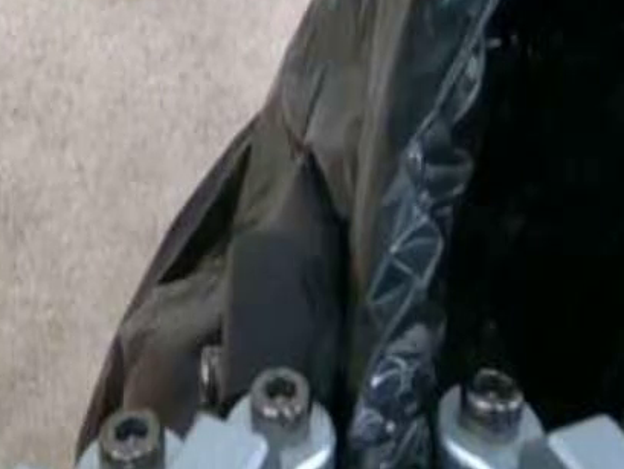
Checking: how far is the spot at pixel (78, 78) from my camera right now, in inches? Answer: 21.9
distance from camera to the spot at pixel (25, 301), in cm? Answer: 45.6
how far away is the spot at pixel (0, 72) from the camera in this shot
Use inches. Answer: 20.9
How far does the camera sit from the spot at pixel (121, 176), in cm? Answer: 52.9
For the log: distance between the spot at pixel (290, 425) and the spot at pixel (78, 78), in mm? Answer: 505
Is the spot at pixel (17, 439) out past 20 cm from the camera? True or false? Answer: true
